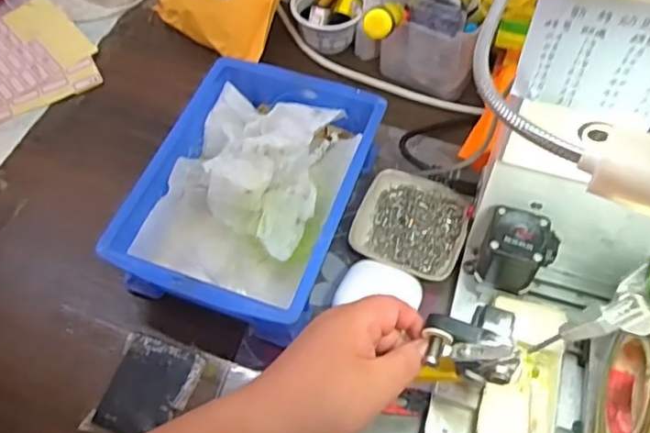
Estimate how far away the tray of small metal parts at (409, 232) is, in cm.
57.1
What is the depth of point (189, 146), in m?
0.529
